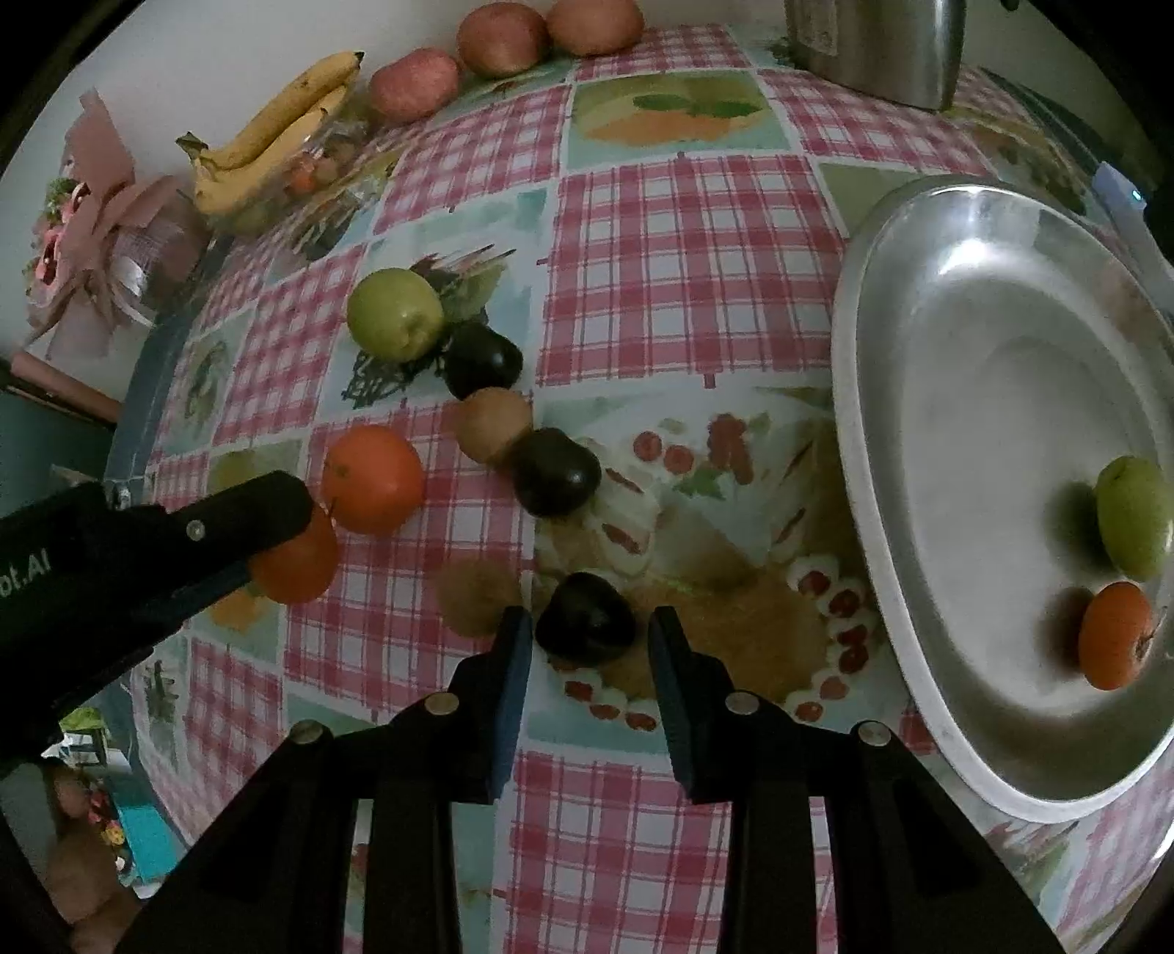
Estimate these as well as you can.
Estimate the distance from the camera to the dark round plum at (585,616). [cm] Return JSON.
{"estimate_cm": 12.0}

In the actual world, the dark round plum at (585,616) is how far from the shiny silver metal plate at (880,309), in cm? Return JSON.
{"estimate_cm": 12.8}

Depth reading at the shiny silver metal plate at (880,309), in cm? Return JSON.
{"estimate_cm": 10.6}

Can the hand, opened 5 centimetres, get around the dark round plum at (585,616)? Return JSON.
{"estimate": true}

